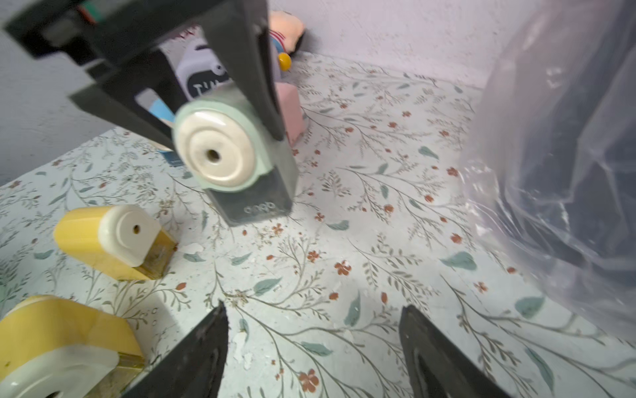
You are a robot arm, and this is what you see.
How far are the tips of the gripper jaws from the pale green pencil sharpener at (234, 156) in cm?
I estimate 9.4cm.

